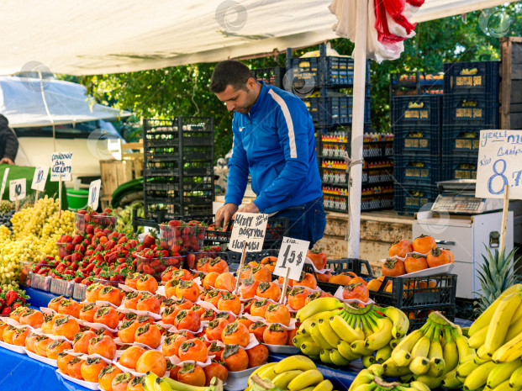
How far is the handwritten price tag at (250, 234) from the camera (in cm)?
291.0
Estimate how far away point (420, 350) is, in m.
1.810
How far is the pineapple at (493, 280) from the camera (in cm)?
274.4
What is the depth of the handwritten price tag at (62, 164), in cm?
469.1
